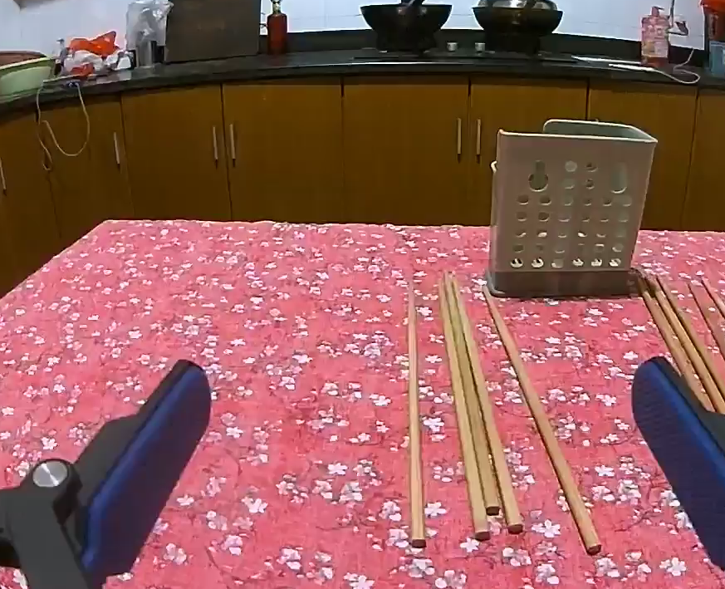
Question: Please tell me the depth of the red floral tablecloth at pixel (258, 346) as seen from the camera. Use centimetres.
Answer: Around 37.5 cm.

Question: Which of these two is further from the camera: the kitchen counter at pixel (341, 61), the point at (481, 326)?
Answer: The kitchen counter at pixel (341, 61).

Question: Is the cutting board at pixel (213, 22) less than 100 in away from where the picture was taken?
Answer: Yes.

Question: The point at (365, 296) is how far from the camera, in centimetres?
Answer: Around 44.0 cm.

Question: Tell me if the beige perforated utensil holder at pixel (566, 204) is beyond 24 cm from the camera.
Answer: Yes.

